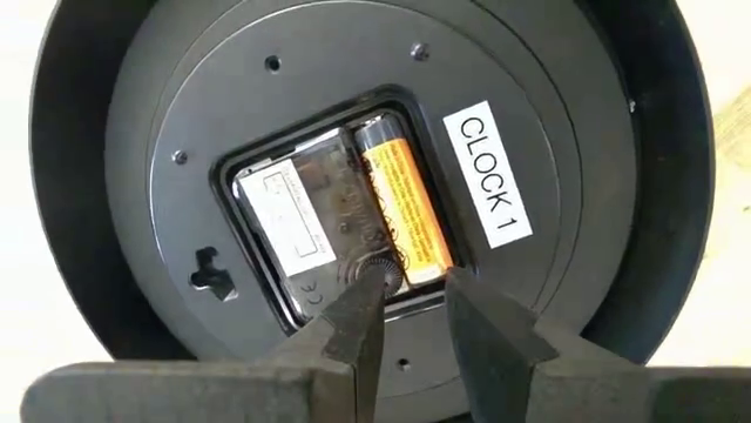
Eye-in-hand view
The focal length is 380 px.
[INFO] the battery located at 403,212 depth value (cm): 10.4
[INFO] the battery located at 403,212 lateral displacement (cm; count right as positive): -0.3
